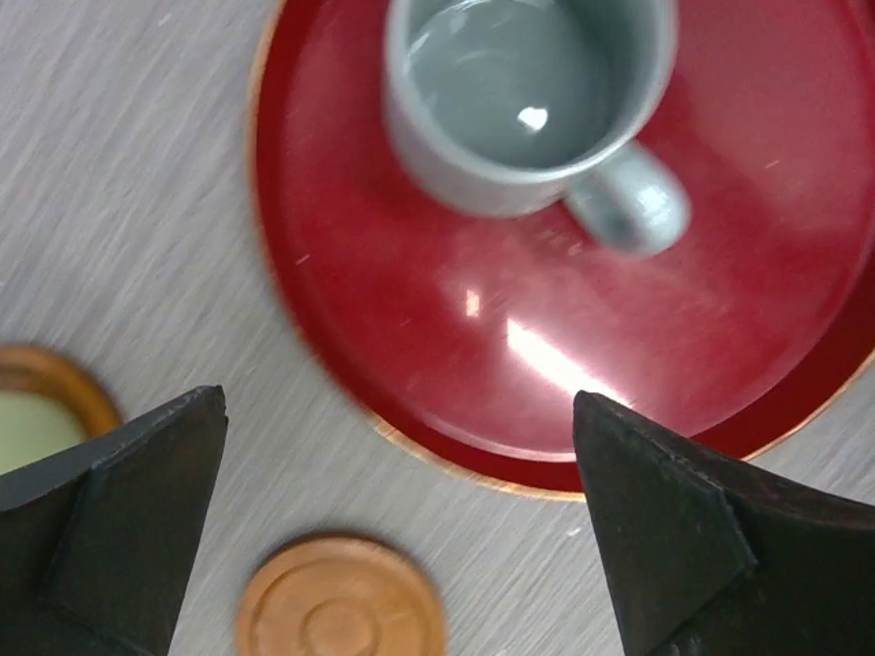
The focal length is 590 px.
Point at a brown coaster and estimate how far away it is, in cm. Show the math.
Pixel: (340, 600)
Edge pixels: (244, 596), (436, 596)
Apparent span = 436 - 244 = 192 px
Real span ≈ 9.8 cm
Distance = focal length × real span / apparent span = 590 × 9.8 / 192 = 30.1 cm
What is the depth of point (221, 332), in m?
0.29
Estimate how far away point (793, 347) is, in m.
0.28
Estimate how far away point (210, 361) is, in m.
0.29
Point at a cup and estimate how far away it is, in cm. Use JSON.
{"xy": [525, 78], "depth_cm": 26.9}
